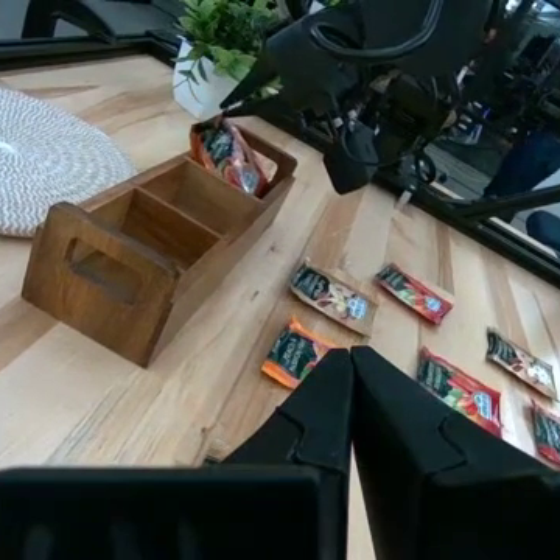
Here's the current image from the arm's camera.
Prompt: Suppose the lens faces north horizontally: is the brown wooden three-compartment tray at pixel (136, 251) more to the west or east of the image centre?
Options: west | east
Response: west

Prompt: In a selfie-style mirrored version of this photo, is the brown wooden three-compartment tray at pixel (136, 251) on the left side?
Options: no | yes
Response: no

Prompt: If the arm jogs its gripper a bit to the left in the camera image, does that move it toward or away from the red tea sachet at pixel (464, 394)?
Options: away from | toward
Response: away from

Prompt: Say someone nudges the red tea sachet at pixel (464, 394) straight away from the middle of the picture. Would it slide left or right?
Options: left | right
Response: right

